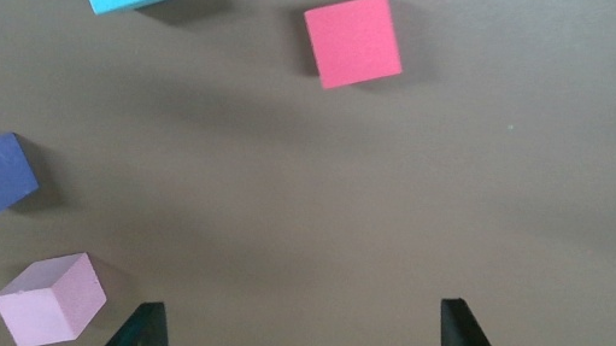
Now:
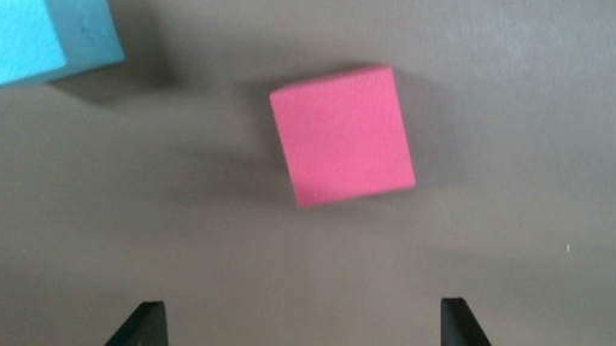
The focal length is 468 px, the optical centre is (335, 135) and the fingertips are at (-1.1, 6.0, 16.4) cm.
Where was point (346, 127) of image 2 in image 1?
[355, 35]
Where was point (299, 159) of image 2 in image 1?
[324, 55]
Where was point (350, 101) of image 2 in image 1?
[357, 18]
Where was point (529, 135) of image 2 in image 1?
[484, 45]
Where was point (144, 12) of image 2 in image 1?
out of view
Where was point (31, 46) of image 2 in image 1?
out of view
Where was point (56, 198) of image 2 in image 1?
[142, 95]
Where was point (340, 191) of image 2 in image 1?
[351, 77]
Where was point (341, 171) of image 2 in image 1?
[352, 64]
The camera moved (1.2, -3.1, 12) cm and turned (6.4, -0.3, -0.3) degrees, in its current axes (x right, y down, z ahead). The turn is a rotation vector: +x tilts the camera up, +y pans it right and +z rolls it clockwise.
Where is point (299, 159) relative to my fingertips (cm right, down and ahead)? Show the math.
In image 1: (324, 55)
Lens distortion: small
Corrected for the turn = (324, 55) rotated by (-6.4, 0.3, 0.3) degrees = (327, 108)
Shift in y = 108 − 159 = -51 px
Pixels from centre = 108 − 135 = -27 px
Depth = (focal length × move down − pixels from centre × move ahead) / shift = (468 × (-3.1) − (-27) × 12) / (-51) = (-1450.8 − (-324)) / (-51) = -1126.8 / (-51) = 22.1 cm
Right of the camera = (x − centre x) × depth / focal length = (299 − 335) × 22.1 / 468 = -1.7 cm
Down from the camera = (y − centre y) × depth / focal length = (159 − 135) × 22.1 / 468 = 1.1 cm
Offset = (right, down, depth) − fingertips = (-1.7, 1.1, 22.1) − (-1.1, 6.0, 16.4) = (-0.6, -4.9, 5.7) cm
Between the fingers? no
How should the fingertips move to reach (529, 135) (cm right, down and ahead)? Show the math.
In image 1: (484, 45)
Lens distortion: small
Corrected for the turn = (484, 45) rotated by (-6.4, 0.3, 0.3) degrees = (485, 99)
Shift in x = 485 − 529 = -44 px
Pixels from centre = 485 − 335 = 150 px
Depth = (focal length × move right − pixels from centre × move ahead) / shift = (468 × 1.2 − 150 × 12) / (-44) = (561.6 − 1800) / (-44) = -1238.4 / (-44) = 28.1 cm
Right of the camera = (x − centre x) × depth / focal length = (529 − 335) × 28.1 / 468 = 11.6 cm
Down from the camera = (y − centre y) × depth / focal length = (135 − 135) × 28.1 / 468 = 0.0 cm
Offset = (right, down, depth) − fingertips = (11.6, 0.0, 28.1) − (-1.1, 6.0, 16.4) = (12.7, -6.0, 11.7) cm
Between the fingers? no
